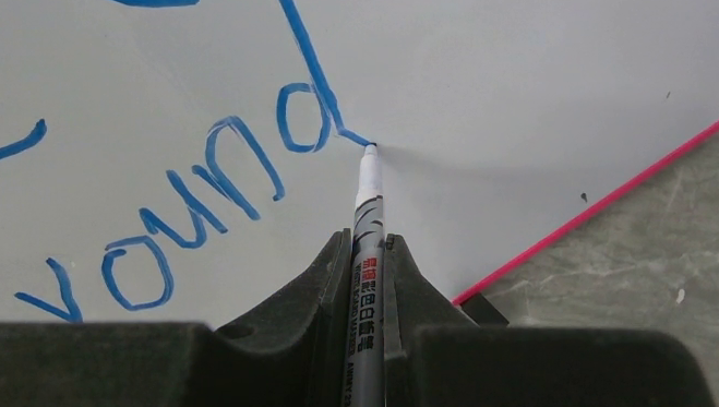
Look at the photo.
the surface at (64,292) depth estimate = 193 mm
lens-to-surface at (500,260) distance = 249 mm
depth margin the surface at (551,26) over the surface at (443,323) = 90 mm
3D dist the surface at (529,261) to the surface at (551,26) = 147 mm
